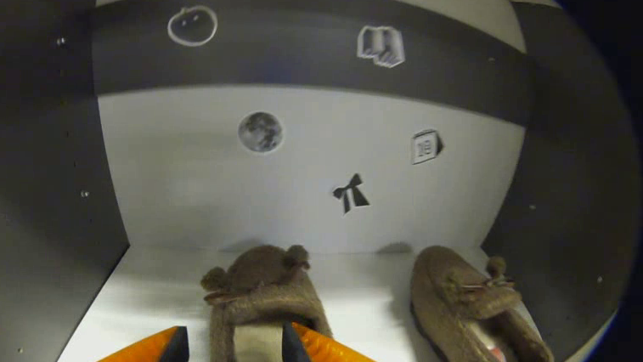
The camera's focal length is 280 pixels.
[INFO] camera depth of point (209, 59) (centimeters): 19.4
[INFO] distance camera to the smooth white cabinet shelf at (156, 292) (centimeters): 21.0
[INFO] distant one of point (404, 217), point (103, 288): point (404, 217)
[INFO] estimated depth of point (234, 126) (centimeters): 22.4
